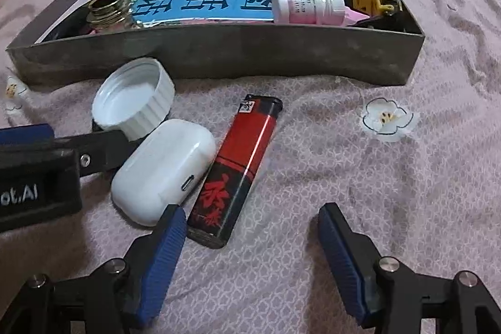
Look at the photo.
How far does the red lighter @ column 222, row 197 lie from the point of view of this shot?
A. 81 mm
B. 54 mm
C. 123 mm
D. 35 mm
C.
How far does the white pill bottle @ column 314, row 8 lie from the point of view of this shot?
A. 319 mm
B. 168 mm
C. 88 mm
B.
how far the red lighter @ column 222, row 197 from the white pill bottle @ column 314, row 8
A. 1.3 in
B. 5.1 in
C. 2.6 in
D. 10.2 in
B.
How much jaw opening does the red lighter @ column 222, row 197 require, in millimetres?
20 mm
